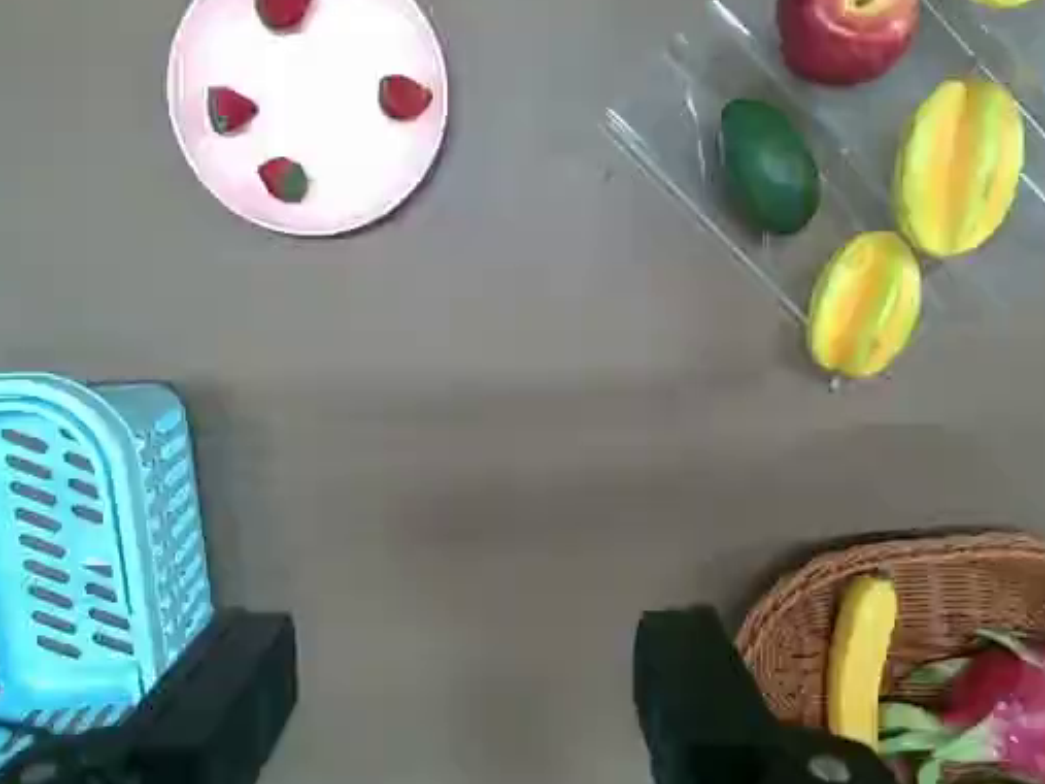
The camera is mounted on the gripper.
> I need to know which of the blue basket and the star fruits is farther from the camera.
blue basket
> Planning a pinch grasp: is one of the star fruits narrower than the 1in finger gap?
no
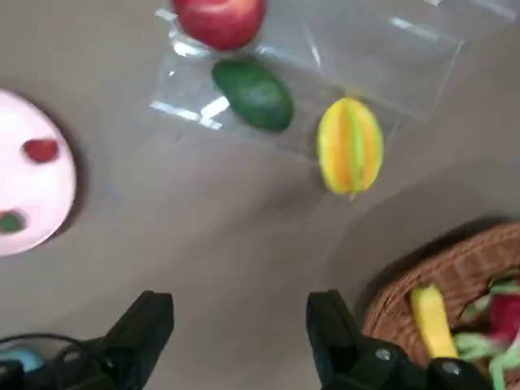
> I need to know which of the green fruit and the red apple is farther from the camera.
green fruit
> Planning a pinch grasp: is the green fruit narrower than the 5.4in finger gap?
yes
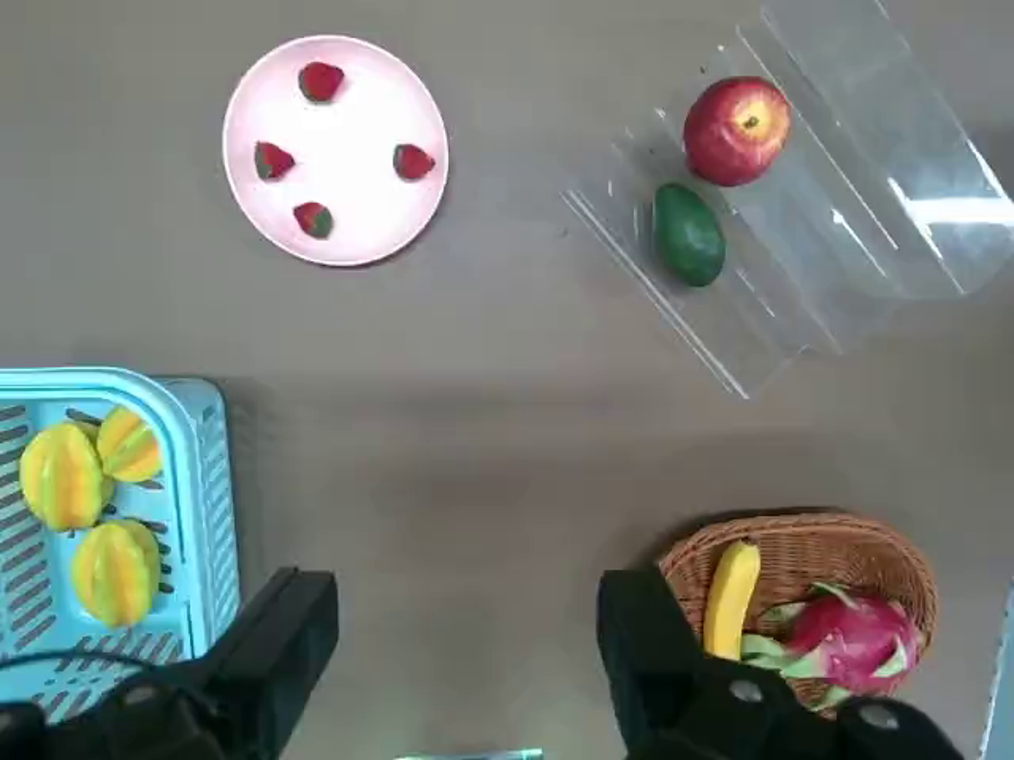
> I need to know which of the banana and the red apple is farther from the camera.
banana
> Planning a pinch grasp: is the red apple narrower than the 1.7in finger gap?
no
